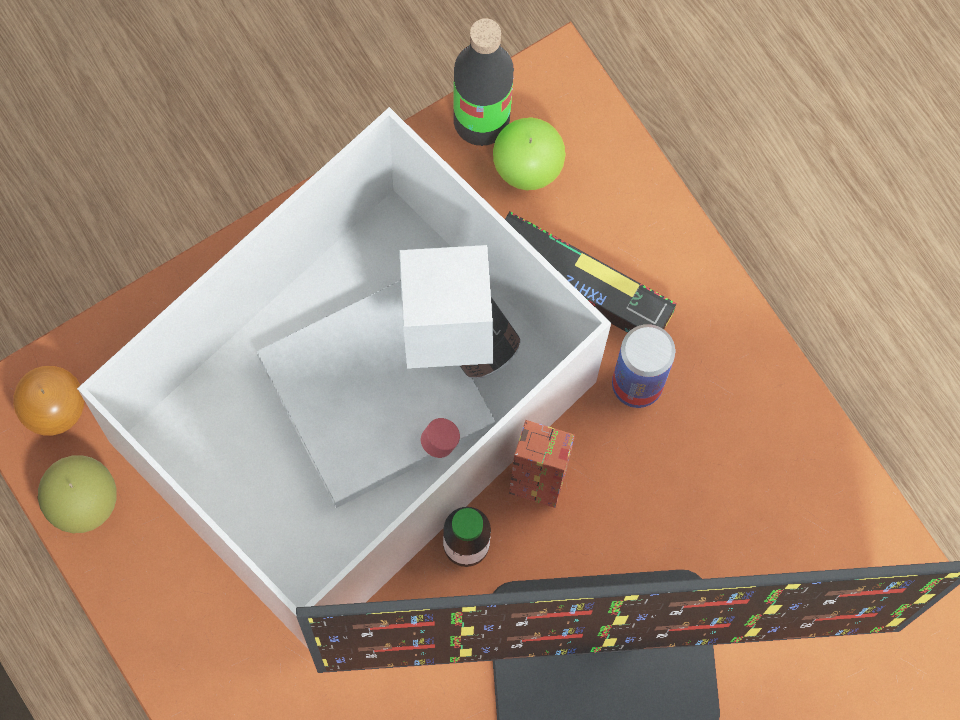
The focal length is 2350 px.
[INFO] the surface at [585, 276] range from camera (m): 2.40
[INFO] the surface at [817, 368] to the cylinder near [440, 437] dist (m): 0.89
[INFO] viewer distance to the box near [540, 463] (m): 2.21
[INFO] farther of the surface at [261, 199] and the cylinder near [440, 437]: surface at [261, 199]
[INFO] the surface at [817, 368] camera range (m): 3.08
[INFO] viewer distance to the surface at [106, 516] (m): 2.32
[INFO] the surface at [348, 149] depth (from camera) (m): 2.24
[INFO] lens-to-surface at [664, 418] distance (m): 2.40
